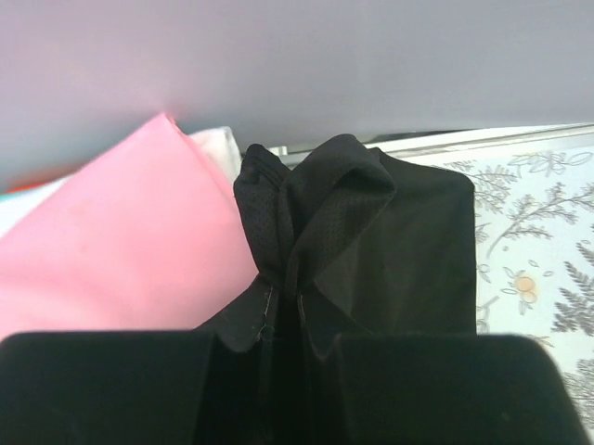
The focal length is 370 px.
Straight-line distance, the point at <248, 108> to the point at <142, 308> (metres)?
roughly 0.169 m
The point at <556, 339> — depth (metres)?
roughly 0.262 m
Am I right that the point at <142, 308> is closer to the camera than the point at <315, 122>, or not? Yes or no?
yes
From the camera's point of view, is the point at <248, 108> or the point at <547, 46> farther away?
the point at <248, 108>
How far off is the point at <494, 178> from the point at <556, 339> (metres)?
roughly 0.131 m
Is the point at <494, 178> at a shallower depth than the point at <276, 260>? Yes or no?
no
